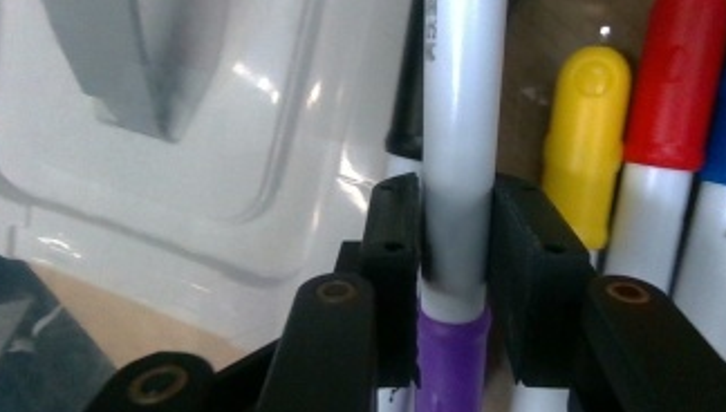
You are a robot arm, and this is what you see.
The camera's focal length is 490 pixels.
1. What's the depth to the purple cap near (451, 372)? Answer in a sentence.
The picture puts the purple cap near (451, 372) at a depth of 9.5 centimetres.
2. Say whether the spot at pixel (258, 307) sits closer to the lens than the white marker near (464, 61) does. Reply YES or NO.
NO.
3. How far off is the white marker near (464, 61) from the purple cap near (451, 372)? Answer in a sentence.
The direct distance between the purple cap near (451, 372) and the white marker near (464, 61) works out to 5.9 centimetres.
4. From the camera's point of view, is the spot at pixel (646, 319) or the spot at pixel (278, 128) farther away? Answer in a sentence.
Between the spot at pixel (646, 319) and the spot at pixel (278, 128), the one that lies farther from the camera is the spot at pixel (278, 128).
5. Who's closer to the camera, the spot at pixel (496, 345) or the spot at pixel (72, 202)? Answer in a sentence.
Between the spot at pixel (496, 345) and the spot at pixel (72, 202), the one more in the foreground is the spot at pixel (496, 345).
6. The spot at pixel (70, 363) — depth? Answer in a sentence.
The camera depth at the spot at pixel (70, 363) is 19.9 centimetres.
